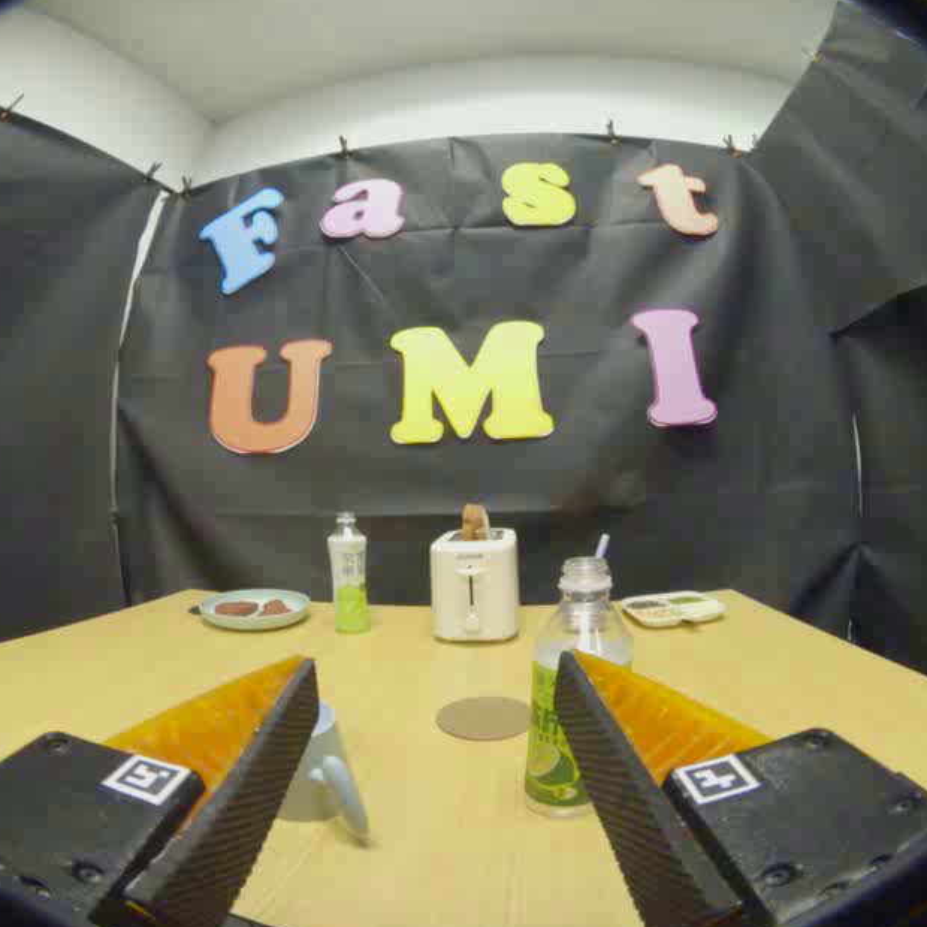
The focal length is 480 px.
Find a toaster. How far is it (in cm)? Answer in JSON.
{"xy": [476, 585], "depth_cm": 64.6}
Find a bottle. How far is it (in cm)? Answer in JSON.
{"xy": [553, 755], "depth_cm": 23.2}
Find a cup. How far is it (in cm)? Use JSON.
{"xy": [326, 781], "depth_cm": 20.6}
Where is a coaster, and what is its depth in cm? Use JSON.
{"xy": [485, 718], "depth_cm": 41.1}
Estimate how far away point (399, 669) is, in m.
0.56
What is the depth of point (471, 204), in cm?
104.3
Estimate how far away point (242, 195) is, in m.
1.12
